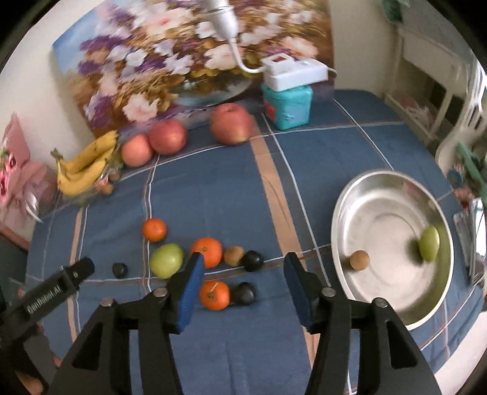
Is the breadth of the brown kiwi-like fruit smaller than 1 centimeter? No.
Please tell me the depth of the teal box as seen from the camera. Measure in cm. The teal box sits about 29.0 centimeters away.
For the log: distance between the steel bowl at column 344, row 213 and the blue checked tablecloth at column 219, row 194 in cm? Around 18.2 centimeters.
